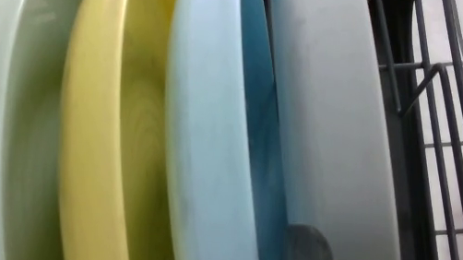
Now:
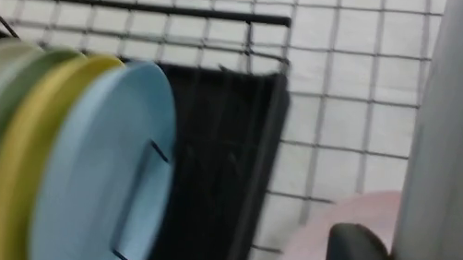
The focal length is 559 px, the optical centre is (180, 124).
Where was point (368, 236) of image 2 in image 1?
on the gripper
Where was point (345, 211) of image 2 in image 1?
out of view
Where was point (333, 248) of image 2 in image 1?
on the gripper
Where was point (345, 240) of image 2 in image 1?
on the gripper
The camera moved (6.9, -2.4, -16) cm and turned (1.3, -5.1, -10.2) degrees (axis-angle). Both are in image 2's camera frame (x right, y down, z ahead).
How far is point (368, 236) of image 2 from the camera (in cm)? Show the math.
Match in image 1: it moves with the camera, so can't triangulate
Estimated depth ≈ 10.7 cm
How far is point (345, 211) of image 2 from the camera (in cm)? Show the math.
Match in image 1: out of view, so can't triangulate
Estimated depth ≈ 45.6 cm
